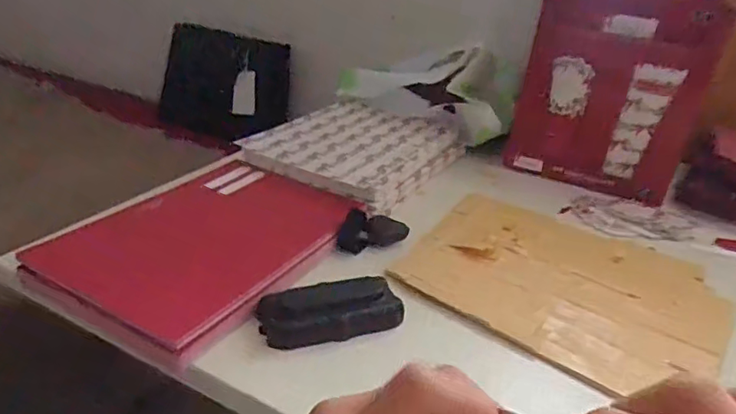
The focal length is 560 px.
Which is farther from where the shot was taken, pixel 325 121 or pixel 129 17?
pixel 129 17

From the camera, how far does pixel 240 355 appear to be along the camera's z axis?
405 mm

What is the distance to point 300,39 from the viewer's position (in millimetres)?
1215

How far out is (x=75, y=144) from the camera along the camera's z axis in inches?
32.74

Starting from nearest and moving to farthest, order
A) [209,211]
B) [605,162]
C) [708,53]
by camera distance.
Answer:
[209,211] → [708,53] → [605,162]

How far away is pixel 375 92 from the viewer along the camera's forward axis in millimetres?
808

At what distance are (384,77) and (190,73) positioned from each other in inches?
19.18

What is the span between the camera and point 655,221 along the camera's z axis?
635mm

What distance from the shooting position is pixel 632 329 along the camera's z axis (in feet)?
1.479

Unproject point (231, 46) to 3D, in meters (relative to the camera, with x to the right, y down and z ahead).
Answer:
(-0.265, -0.311, 1.082)

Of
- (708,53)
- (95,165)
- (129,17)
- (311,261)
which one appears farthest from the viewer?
(129,17)

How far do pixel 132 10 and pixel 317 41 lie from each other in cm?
37.7

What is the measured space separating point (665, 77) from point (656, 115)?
4.4 centimetres

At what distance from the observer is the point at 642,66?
2.134 ft

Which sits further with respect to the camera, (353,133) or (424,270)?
(353,133)

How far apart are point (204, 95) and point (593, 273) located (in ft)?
2.756

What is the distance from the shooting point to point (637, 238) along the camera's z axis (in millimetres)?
610

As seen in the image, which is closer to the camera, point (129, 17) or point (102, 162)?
point (102, 162)

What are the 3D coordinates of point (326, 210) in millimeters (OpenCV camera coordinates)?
(-43, 4, 592)

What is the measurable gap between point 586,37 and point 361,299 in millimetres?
441

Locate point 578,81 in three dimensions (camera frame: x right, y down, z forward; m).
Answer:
(0.257, -0.153, 0.681)

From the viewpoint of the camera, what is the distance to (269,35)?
118.4 cm

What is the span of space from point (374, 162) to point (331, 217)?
0.089 metres
